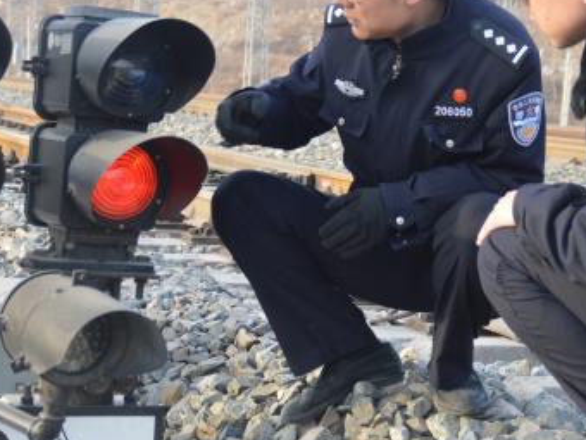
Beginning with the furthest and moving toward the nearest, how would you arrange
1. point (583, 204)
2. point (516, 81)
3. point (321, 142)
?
point (321, 142)
point (516, 81)
point (583, 204)

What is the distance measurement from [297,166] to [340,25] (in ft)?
34.1

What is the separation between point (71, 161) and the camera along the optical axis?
3623 mm

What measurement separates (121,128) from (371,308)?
3.42 meters

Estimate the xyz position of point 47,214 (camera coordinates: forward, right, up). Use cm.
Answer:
(371, -58, 1)

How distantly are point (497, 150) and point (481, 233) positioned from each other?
24.5 inches

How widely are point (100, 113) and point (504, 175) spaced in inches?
46.9

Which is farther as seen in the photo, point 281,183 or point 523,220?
point 281,183

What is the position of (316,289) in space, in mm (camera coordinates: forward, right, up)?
(4373, 66, -194)

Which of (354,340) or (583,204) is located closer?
(583,204)

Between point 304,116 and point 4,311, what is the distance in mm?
1383

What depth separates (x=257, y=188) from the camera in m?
4.39

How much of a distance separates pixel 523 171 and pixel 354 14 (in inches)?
25.1

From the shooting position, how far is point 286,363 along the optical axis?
4716 mm

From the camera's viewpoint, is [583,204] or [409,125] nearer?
[583,204]

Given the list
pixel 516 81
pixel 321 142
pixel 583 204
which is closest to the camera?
pixel 583 204

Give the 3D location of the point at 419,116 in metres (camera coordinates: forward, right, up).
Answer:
(4.30, 0.35, 0.29)

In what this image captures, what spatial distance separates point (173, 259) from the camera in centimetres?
807

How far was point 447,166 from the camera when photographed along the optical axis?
4.22m

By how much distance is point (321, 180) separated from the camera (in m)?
12.5

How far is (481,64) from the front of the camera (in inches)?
167

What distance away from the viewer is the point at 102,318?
3550mm

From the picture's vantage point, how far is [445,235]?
4067 mm
